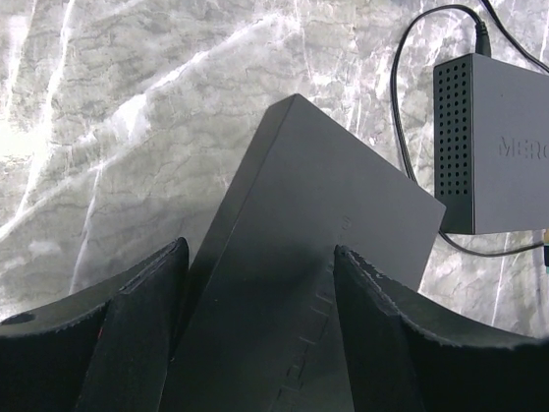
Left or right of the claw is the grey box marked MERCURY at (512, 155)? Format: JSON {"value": "right"}
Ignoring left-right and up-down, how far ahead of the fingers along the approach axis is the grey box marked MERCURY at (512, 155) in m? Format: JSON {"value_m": 0.087}
